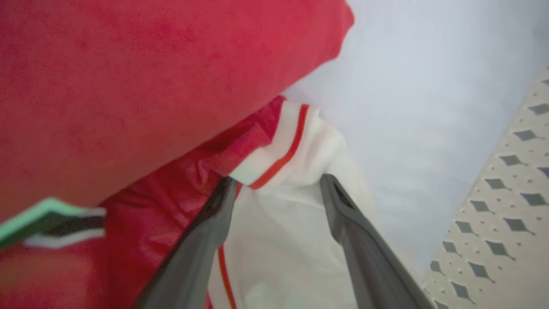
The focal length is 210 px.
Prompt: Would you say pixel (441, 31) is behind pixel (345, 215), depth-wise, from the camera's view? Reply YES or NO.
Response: YES

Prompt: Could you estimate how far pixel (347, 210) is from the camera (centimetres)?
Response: 8.3 cm

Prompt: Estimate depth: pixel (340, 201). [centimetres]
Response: 8.8 cm

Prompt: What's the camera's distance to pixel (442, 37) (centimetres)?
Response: 10.8 cm

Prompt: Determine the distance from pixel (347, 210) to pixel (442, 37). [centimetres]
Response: 10.9 cm

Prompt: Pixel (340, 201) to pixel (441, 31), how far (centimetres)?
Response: 10.8 cm

